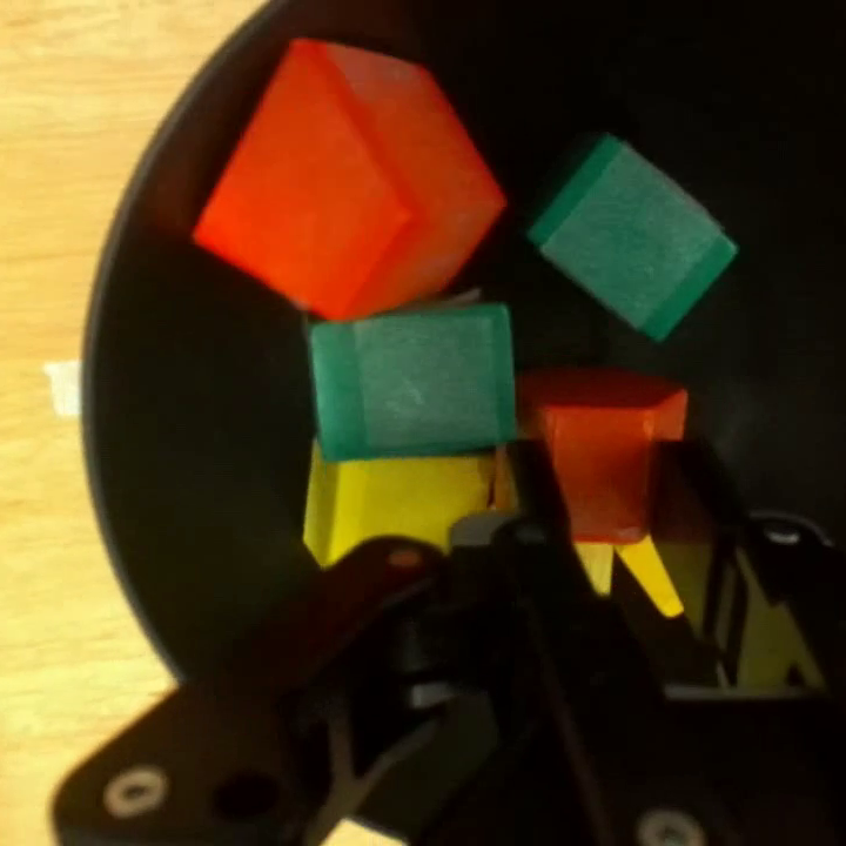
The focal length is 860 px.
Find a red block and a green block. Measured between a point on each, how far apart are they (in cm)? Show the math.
Red block: at (356, 201), depth ≈ 13.0 cm
Green block: at (628, 233), depth ≈ 17.4 cm
Gap across the image ≈ 5.0 cm
Depth gap = 17.4 − 13.0 = 4.4 cm
Distance = √(gap across the image² + depth gap²) = √(5.0² + 4.4²) = 6.7 cm
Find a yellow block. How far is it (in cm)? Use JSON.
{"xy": [382, 495], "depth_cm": 17.0}
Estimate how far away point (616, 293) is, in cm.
17.9
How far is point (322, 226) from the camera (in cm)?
13.2
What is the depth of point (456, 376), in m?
0.161
